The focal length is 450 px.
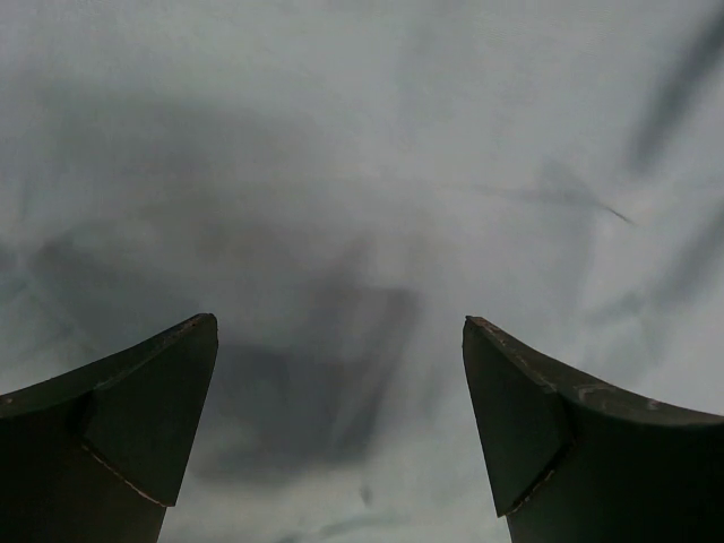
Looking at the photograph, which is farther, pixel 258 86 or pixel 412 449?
pixel 412 449

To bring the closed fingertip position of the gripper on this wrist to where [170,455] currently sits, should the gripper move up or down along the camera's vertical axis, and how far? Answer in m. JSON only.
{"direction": "down", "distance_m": 0.030}

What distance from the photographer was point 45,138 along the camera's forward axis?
135mm

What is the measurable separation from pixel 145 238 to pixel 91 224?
1.7 centimetres

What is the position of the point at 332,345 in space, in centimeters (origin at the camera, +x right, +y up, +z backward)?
(-0.9, -3.0, -19.2)

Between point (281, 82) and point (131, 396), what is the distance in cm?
10.7

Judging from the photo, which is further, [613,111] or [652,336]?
[652,336]

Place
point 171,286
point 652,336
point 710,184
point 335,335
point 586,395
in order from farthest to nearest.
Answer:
point 652,336, point 710,184, point 335,335, point 171,286, point 586,395

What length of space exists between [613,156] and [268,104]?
0.148 m

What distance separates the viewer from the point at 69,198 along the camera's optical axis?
14.3 cm

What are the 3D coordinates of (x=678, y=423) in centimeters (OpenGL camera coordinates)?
(4.2, -1.9, -5.7)

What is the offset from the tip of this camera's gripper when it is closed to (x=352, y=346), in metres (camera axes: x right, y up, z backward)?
(0.005, -0.014, -0.045)

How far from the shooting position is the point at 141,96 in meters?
0.138

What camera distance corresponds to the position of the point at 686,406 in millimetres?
283

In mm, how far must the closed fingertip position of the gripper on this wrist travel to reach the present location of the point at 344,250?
38

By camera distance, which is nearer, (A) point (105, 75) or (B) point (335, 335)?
(A) point (105, 75)

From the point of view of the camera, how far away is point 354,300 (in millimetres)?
186

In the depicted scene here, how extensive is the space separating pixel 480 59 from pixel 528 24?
0.021 m

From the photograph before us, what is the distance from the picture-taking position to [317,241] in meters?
0.172

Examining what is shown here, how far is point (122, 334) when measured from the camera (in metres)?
0.165

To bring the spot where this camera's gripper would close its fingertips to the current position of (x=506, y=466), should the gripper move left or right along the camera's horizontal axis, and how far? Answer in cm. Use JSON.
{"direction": "right", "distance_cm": 4.2}

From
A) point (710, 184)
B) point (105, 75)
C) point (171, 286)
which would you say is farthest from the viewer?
point (710, 184)

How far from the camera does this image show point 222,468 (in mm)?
202

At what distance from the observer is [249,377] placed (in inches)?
7.34

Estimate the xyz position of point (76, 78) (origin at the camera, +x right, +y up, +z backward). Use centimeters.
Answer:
(-8.3, 5.9, -13.1)

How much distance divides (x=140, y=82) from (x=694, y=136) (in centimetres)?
22.8

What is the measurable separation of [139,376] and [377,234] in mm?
105
